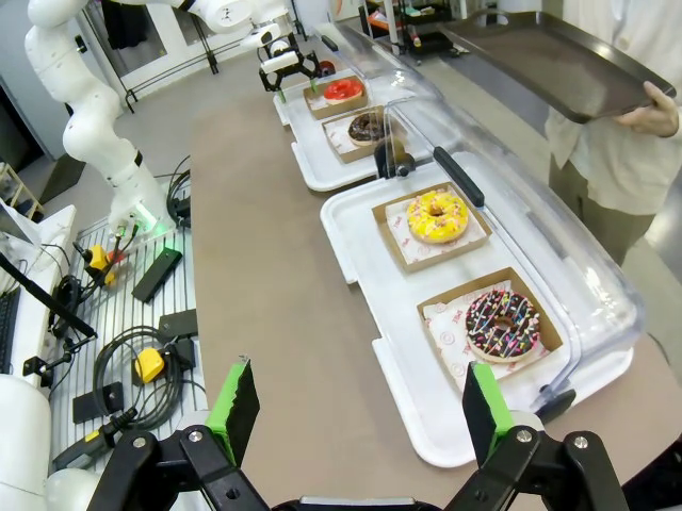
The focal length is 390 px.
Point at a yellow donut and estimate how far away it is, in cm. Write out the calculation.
Position in the image: (437, 215)
Opposite edges: (408, 216), (467, 216)
Size in pixels = 467 - 408 = 59 px
Real size ≈ 8.9 cm
Distance from the camera = focal length · real size / size in pixels = 390 · 8.9 / 59 = 58.8 cm
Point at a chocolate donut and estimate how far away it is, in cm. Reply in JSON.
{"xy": [503, 319], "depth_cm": 43.7}
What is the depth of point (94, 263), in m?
0.843
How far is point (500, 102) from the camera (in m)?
2.296
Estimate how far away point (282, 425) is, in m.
0.457
